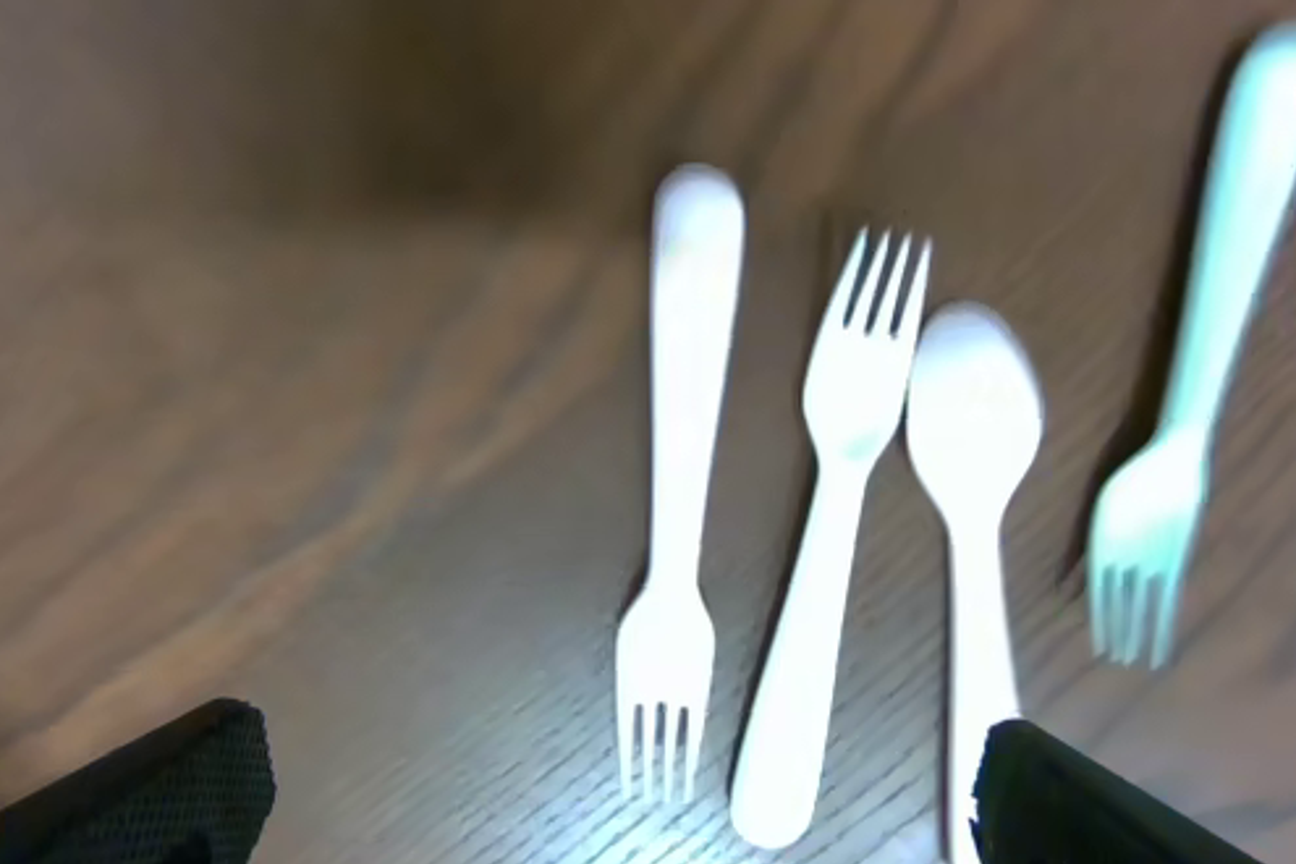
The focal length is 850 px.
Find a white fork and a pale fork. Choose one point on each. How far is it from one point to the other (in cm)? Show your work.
White fork: at (865, 341), depth ≈ 22.1 cm
Pale fork: at (1150, 506), depth ≈ 21.9 cm
Difference across the image ≈ 8.6 cm
Depth difference = 22.1 − 21.9 = 0.2 cm
Total distance = √(difference across the image² + depth difference²) = √(8.6² + 0.2²) = 8.6 cm
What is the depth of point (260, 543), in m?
0.230
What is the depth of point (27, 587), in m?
0.233
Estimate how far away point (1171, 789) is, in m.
0.230
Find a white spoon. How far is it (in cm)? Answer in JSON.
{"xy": [975, 396], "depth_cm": 22.1}
